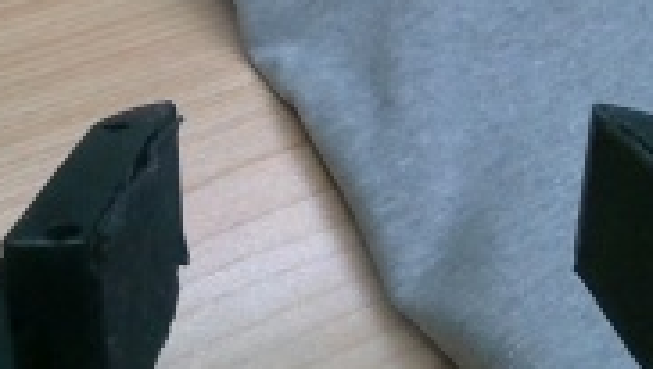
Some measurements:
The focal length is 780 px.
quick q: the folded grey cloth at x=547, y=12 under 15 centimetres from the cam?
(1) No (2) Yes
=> 1
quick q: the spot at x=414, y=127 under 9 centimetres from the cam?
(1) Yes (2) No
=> 2
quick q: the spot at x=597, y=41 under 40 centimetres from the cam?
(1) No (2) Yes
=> 2
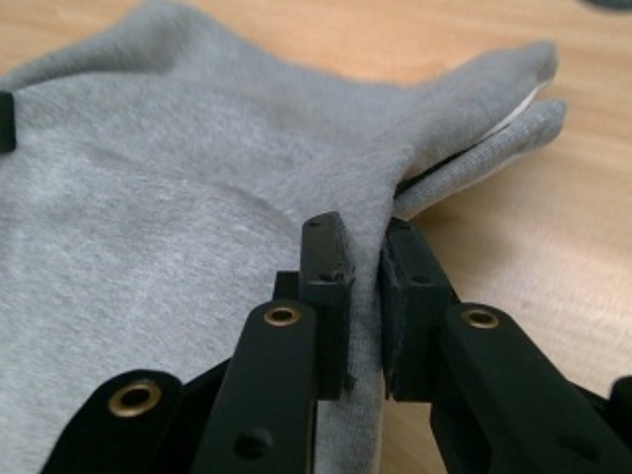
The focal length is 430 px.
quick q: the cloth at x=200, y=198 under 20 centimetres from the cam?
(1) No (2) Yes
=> 2
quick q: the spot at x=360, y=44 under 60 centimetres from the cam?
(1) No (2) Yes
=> 2
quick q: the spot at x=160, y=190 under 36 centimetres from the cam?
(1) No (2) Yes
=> 2
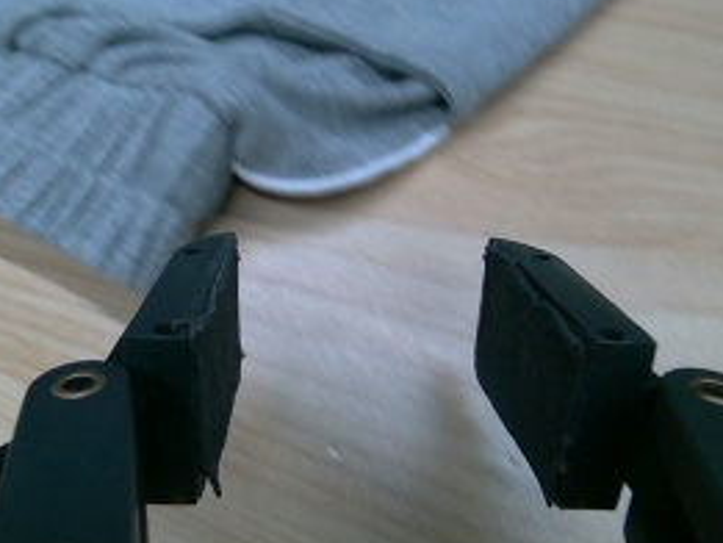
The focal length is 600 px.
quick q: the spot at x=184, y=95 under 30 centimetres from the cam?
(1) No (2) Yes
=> 2
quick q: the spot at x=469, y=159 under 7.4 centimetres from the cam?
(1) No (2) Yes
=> 1
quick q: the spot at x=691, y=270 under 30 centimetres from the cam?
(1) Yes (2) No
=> 1
